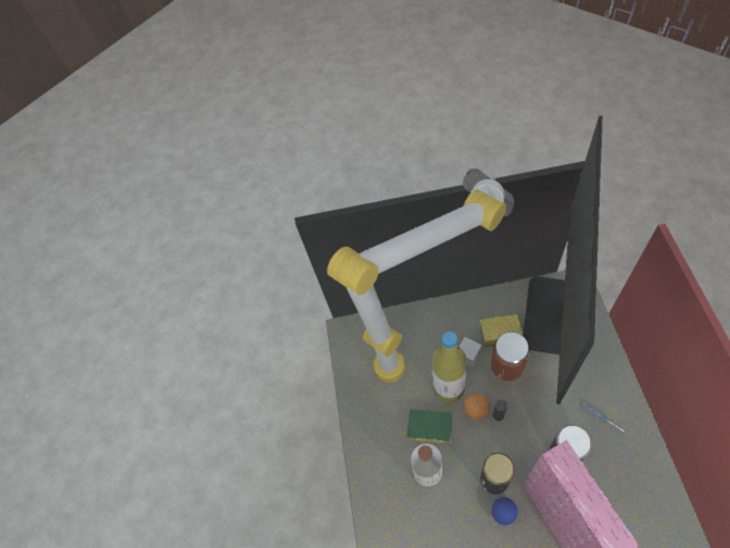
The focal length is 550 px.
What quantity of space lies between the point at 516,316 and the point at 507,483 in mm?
434

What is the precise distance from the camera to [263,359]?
2.180m

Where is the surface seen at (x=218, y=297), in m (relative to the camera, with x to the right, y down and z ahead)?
(-0.604, 0.097, 2.353)

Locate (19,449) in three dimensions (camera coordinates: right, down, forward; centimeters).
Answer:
(-125.5, 63.9, 212.5)

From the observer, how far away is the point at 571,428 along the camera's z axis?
1169mm

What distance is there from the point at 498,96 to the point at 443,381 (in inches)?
78.02

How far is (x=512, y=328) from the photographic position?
1386 mm

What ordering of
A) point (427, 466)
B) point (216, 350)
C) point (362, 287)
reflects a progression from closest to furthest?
point (362, 287) → point (427, 466) → point (216, 350)

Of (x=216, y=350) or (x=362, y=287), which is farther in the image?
(x=216, y=350)

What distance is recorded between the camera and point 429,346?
1.430 meters

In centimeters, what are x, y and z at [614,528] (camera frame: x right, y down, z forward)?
(42.0, 43.0, 89.9)

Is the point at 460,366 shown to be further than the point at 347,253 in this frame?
Yes

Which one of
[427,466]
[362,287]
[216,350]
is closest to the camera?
[362,287]

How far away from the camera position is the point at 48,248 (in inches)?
102.43

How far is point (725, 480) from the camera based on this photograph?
4.280 feet

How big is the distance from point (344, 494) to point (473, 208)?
123.6 cm

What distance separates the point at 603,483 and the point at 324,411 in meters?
1.080

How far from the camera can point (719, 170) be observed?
92.99 inches

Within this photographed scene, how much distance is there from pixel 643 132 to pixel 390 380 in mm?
1949

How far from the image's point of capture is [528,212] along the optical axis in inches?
58.40

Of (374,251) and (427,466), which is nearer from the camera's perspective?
(374,251)

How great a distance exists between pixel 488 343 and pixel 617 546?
0.584 meters

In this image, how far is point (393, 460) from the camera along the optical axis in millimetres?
1296
